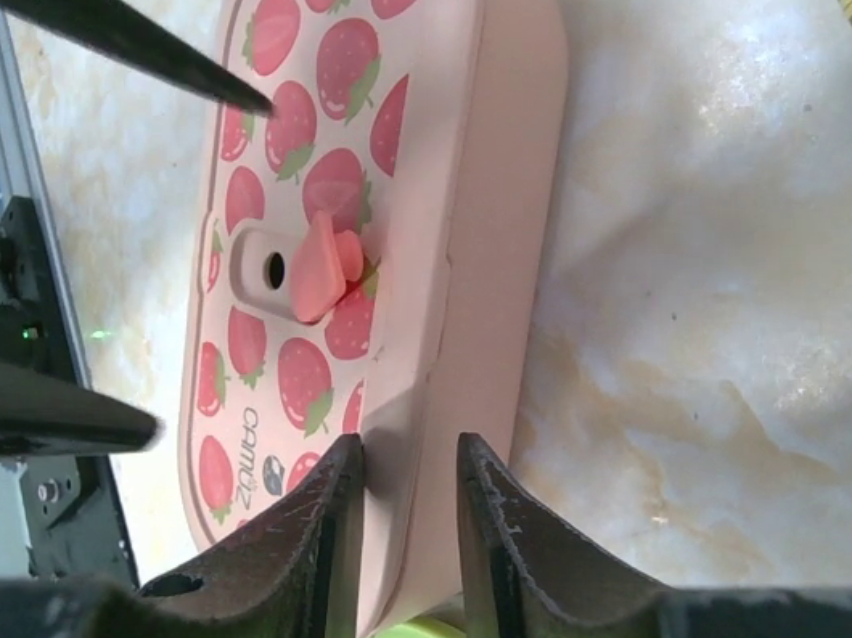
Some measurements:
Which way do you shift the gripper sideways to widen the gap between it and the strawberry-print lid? Right
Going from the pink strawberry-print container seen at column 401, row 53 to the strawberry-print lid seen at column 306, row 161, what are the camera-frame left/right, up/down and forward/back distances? 24 mm left; 16 mm down; 24 mm forward
